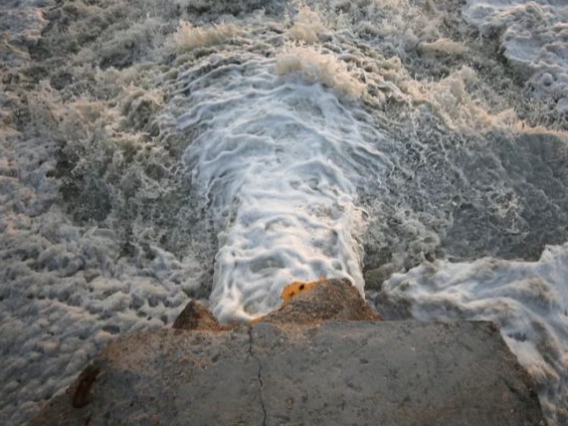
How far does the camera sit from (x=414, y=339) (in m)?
2.05

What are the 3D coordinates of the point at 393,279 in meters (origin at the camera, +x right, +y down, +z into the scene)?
(0.71, 0.42, 3.04)

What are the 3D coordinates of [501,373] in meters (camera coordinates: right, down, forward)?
(0.90, 0.66, 1.93)

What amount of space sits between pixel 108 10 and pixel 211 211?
10.4 feet

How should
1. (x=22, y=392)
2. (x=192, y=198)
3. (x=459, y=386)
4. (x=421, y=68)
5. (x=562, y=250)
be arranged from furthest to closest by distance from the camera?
(x=421, y=68) → (x=192, y=198) → (x=562, y=250) → (x=22, y=392) → (x=459, y=386)

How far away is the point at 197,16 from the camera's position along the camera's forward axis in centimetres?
527

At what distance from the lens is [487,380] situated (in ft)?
6.26

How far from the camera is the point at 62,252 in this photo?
3.22 m

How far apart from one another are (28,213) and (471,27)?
4.46 m

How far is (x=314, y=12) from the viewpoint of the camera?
4963 mm

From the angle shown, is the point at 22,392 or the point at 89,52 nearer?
the point at 22,392

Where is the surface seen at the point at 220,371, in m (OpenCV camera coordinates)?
(-0.25, 0.64, 1.96)

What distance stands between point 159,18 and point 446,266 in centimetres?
406

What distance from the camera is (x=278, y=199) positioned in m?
3.40

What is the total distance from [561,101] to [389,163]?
1735mm

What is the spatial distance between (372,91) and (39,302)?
3.09 metres

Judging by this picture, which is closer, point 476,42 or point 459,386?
point 459,386

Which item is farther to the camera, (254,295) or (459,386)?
(254,295)

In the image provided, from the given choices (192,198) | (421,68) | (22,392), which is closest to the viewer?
(22,392)

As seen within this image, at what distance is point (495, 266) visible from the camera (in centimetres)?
298

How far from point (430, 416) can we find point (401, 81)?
3.26 metres

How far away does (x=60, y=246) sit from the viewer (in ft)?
10.7

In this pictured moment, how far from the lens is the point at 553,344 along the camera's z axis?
8.24 ft
